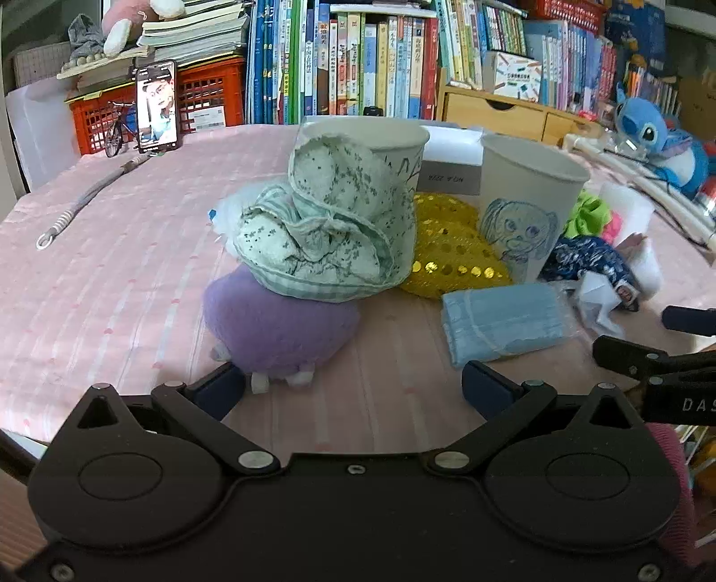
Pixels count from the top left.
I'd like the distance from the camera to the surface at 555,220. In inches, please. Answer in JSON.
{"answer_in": 7.0}

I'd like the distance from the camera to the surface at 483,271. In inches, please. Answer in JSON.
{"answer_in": 7.2}

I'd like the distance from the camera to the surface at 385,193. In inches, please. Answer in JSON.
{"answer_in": 6.1}

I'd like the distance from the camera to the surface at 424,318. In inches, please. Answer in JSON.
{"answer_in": 7.5}

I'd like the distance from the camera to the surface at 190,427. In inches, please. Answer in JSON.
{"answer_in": 2.7}

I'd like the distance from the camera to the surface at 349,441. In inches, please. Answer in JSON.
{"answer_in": 5.2}

